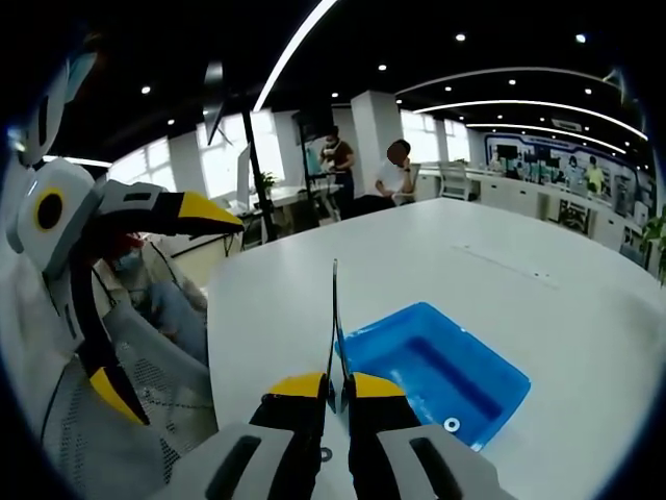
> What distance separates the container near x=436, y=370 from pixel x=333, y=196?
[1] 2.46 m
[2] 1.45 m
1
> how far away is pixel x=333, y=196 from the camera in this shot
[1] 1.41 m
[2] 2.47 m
2
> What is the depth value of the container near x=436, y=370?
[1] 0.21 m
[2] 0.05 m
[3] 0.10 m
1
